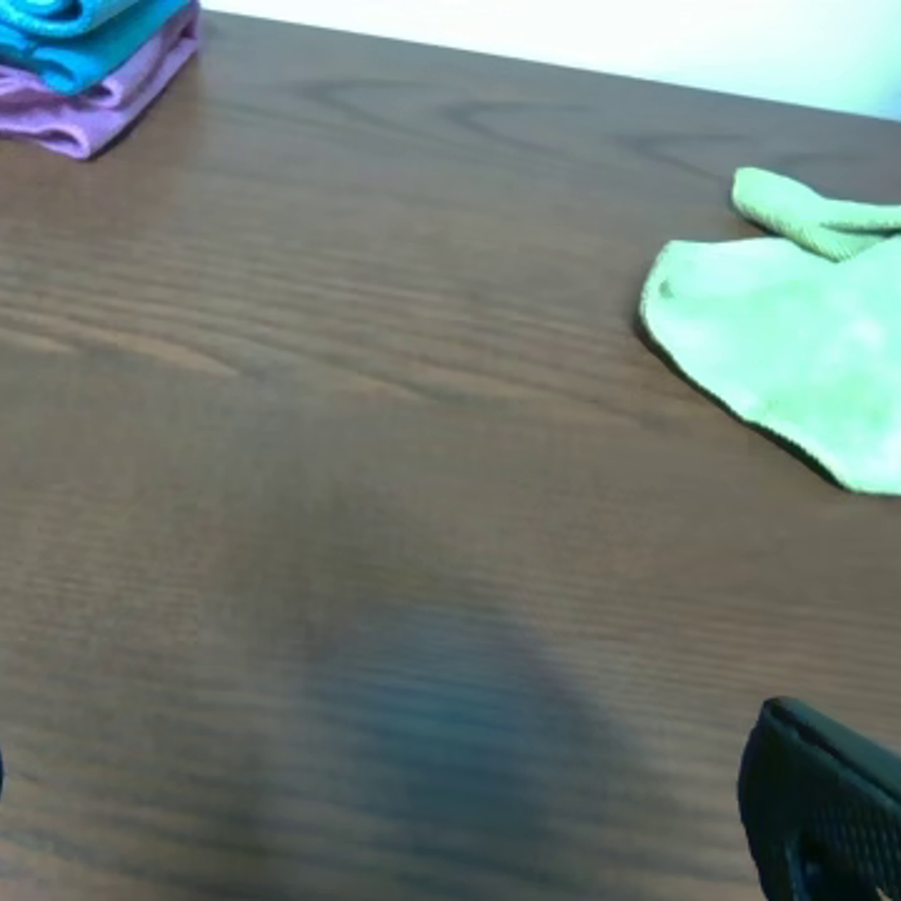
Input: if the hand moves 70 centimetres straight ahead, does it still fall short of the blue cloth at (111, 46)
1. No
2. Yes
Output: 1
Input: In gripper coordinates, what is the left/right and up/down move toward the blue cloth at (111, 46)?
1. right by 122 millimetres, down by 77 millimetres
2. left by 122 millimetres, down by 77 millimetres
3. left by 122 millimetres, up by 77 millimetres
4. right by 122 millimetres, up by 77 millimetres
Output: 3
